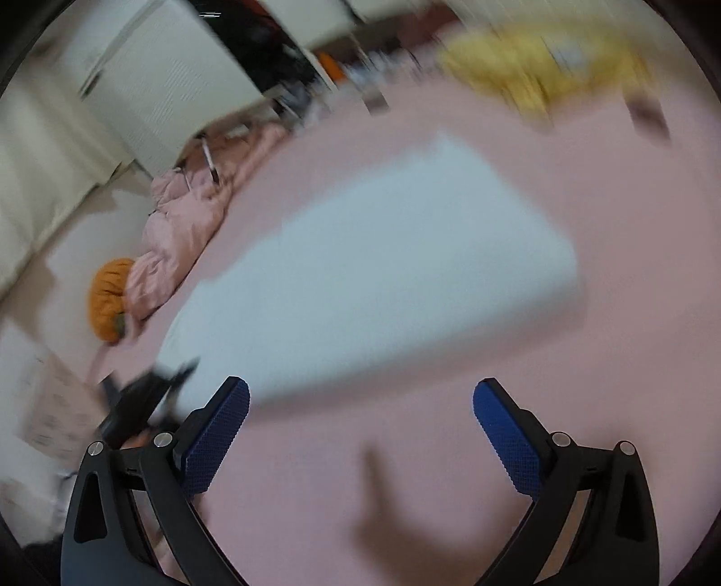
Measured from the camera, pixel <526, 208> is 183 millimeters away.
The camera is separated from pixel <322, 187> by 478 millimeters.
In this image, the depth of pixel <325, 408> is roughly 205 millimeters.
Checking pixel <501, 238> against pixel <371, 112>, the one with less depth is pixel <501, 238>.
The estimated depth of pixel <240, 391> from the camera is 103 millimeters.
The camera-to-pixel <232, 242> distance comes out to 572 millimeters.
